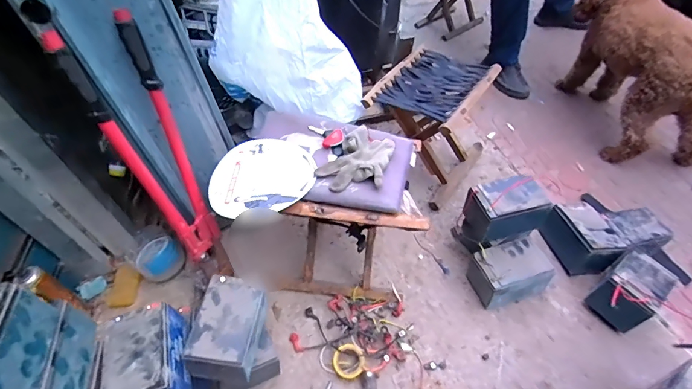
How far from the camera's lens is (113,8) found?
23.43 inches

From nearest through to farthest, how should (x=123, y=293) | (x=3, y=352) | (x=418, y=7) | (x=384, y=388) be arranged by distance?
(x=3, y=352)
(x=384, y=388)
(x=123, y=293)
(x=418, y=7)

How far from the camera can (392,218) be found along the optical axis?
697 millimetres

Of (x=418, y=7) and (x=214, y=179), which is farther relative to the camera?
(x=418, y=7)

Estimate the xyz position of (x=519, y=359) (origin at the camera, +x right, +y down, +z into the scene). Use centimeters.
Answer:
(37.0, 35.2, 80.8)

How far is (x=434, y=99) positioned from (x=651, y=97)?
0.635 m

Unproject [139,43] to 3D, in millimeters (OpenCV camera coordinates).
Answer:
(-333, -243, 611)

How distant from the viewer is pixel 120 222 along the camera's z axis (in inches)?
34.45

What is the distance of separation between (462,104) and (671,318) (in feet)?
2.283

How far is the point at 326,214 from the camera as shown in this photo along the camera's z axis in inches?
27.91

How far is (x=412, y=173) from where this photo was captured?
1.130m

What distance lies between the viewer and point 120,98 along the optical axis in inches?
25.56

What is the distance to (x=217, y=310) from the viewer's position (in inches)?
25.67

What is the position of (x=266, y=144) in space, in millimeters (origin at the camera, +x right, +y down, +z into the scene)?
(-170, -107, 813)

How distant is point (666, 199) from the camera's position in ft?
3.729

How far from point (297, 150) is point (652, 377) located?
0.890 m

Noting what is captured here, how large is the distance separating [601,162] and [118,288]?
1438mm

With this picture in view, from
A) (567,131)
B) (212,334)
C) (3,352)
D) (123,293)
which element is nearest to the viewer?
(3,352)

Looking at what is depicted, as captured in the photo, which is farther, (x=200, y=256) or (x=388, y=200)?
(x=200, y=256)

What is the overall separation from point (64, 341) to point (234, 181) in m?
0.355

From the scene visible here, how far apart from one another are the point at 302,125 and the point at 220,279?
1.231 ft

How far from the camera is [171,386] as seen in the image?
58.7cm

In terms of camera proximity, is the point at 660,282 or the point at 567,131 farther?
the point at 567,131
